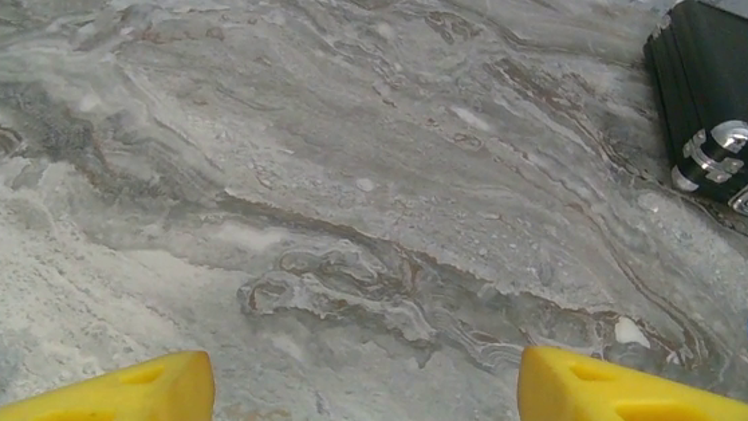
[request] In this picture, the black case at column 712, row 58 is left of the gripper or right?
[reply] Right, I think.
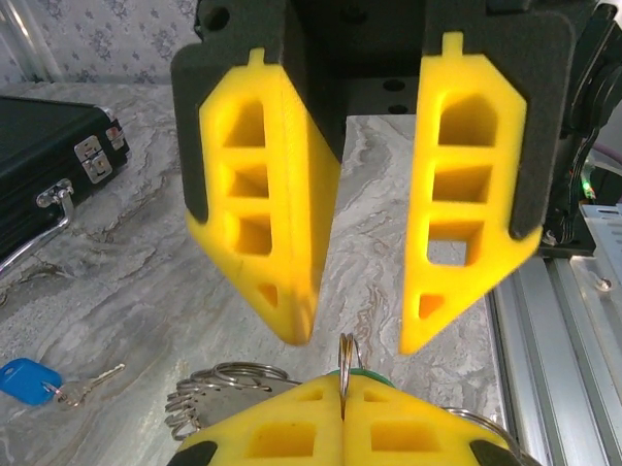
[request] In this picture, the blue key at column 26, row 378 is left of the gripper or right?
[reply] Left, I think.
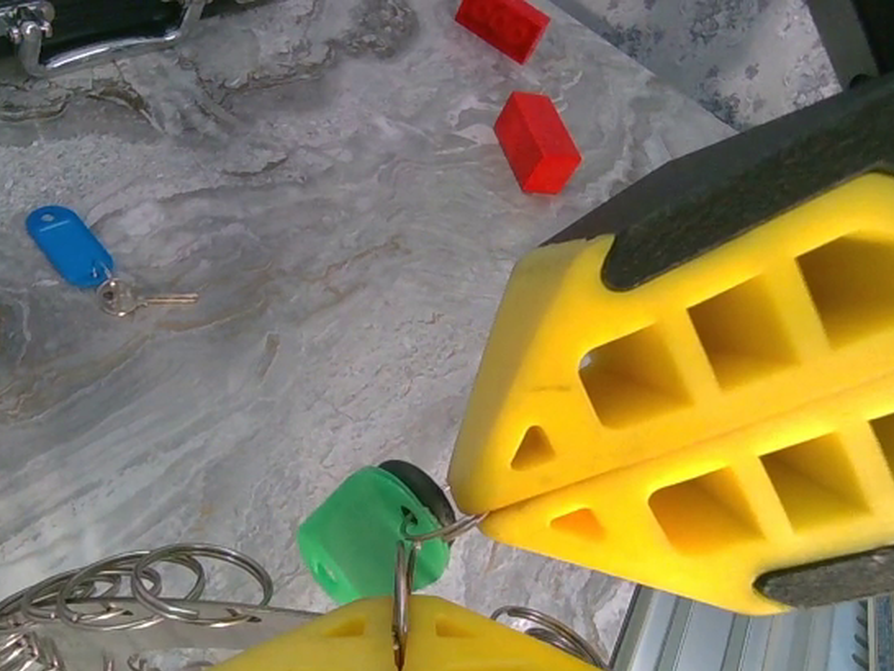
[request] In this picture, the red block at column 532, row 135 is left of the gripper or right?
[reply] Right, I think.
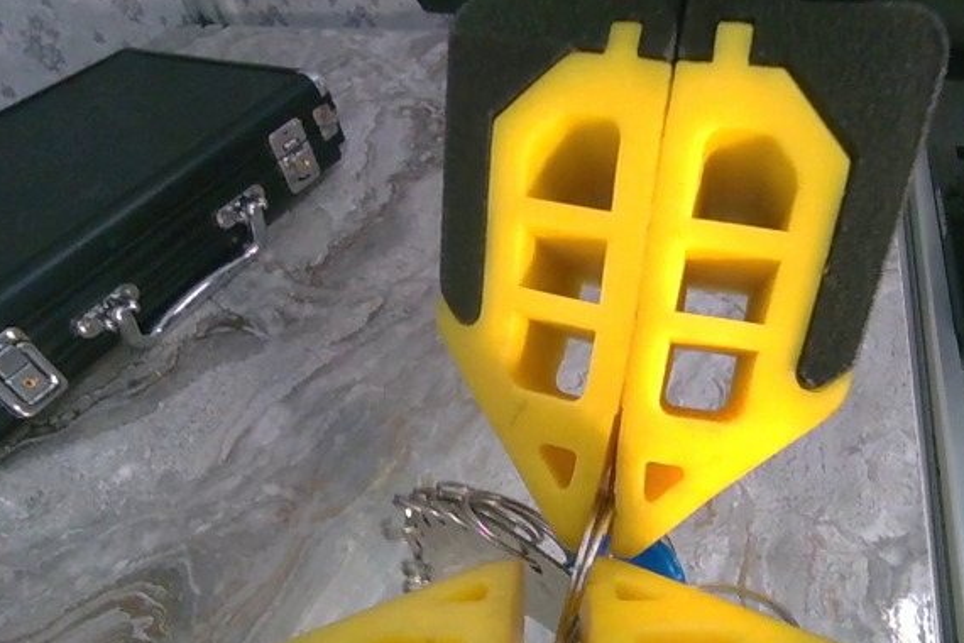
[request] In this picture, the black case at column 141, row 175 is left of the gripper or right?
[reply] Left, I think.
